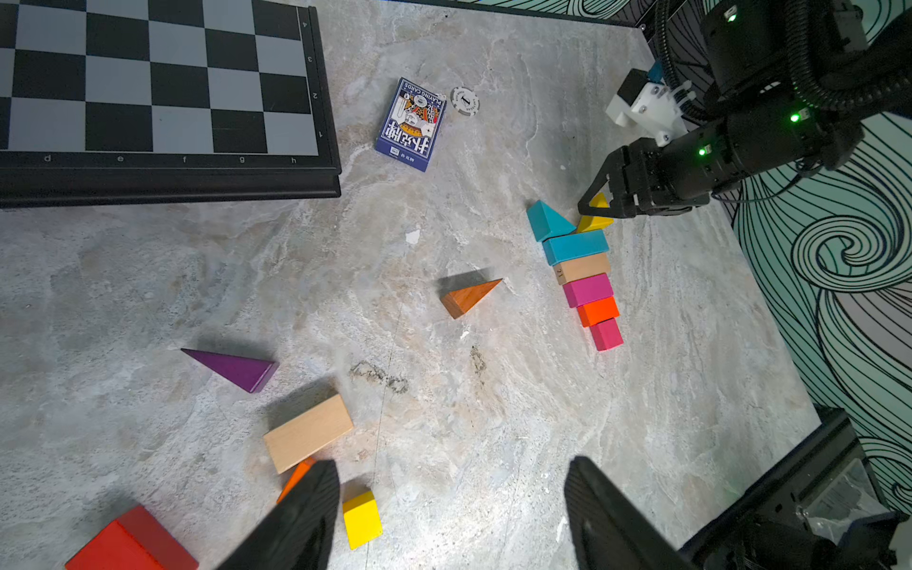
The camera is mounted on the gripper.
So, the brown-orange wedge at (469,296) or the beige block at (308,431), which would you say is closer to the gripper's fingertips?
The beige block
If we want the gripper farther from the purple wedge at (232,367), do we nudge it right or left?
Right
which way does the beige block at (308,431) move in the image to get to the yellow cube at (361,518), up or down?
Down
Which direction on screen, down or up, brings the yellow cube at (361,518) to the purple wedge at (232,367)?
Up
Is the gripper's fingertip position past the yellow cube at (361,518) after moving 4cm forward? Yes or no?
No
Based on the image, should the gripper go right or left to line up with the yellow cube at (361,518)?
Left
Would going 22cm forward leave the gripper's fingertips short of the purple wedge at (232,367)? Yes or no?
No
